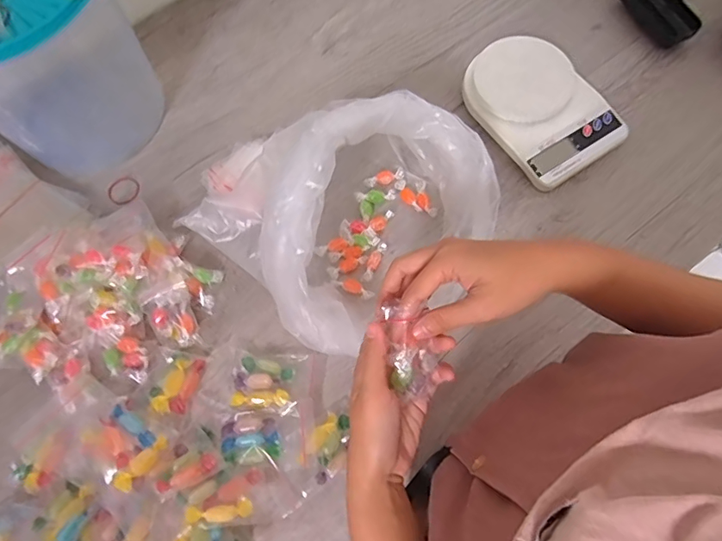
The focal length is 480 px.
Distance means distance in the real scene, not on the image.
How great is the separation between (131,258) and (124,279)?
0.072 feet

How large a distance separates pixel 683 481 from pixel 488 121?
44.3cm

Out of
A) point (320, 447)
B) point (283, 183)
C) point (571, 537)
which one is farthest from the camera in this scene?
point (320, 447)

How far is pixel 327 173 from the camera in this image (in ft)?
1.298

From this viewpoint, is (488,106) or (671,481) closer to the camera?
(671,481)

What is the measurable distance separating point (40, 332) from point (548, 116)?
576 mm

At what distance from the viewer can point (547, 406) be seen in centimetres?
29.6

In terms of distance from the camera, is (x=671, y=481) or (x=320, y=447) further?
(x=320, y=447)

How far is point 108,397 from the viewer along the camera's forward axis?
18.10 inches

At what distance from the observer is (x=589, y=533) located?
0.570 ft

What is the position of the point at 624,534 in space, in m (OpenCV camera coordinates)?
(0.094, 0.095, 0.171)

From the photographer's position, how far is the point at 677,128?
555 millimetres

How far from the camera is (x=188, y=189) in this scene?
55.9 centimetres

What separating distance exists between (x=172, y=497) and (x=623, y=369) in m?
0.367

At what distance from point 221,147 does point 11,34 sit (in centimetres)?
21.9

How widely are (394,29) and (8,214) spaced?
20.23 inches

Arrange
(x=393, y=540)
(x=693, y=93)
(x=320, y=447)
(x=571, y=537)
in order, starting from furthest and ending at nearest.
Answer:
(x=693, y=93) > (x=320, y=447) > (x=393, y=540) > (x=571, y=537)

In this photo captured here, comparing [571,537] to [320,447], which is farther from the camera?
[320,447]

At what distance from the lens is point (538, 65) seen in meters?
0.558

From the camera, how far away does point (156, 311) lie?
1.583 feet

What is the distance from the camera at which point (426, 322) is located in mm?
338

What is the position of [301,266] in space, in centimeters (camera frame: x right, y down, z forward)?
(-4.7, -0.3, 37.6)

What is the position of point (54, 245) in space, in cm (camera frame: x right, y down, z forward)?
(-30.0, -2.5, 46.9)
